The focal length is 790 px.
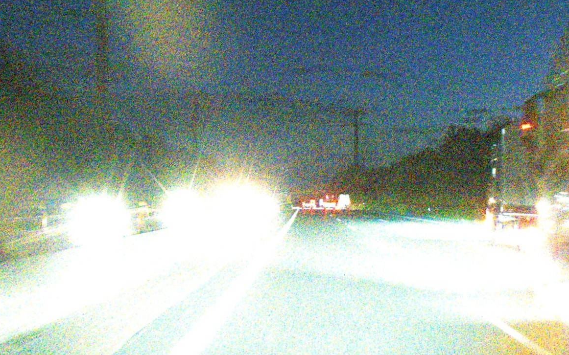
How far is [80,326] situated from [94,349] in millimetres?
1587

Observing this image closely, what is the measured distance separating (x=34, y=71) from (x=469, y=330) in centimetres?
7314

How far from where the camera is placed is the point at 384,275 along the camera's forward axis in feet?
52.4

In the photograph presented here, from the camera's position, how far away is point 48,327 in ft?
30.8

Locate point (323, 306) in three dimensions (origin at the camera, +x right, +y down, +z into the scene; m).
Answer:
(0.57, 1.77, 11.27)

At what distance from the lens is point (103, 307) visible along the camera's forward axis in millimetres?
11164

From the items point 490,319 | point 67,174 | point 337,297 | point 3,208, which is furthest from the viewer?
point 67,174

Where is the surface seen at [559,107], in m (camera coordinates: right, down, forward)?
(2.94, -0.71, 8.32)

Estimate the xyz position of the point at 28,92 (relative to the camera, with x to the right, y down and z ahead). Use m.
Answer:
(-24.22, -7.69, 76.74)

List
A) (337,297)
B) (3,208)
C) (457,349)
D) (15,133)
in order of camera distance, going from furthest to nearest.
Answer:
(15,133), (3,208), (337,297), (457,349)

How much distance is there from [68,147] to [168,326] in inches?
2931

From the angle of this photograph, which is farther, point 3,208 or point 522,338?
point 3,208

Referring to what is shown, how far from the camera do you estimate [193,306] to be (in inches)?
442

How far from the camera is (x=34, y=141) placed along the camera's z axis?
8046cm

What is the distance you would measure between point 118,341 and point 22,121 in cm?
7222

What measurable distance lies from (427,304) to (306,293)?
2.28 meters

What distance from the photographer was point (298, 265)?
18.4 metres

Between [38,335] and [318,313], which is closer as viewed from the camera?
[38,335]

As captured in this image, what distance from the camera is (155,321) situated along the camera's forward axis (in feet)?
32.4

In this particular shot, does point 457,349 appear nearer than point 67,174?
Yes

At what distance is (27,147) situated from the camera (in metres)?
73.2

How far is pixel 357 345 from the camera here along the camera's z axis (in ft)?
26.8

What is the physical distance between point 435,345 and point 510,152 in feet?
60.7
